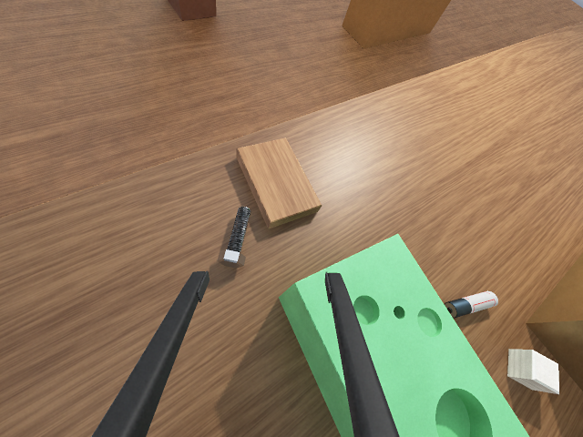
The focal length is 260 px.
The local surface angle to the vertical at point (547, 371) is 90°.
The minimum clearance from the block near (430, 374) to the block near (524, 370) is 6.6 centimetres.
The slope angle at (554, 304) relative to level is 90°.
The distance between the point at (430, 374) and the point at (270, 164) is 20.3 centimetres.
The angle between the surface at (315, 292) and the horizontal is 0°.
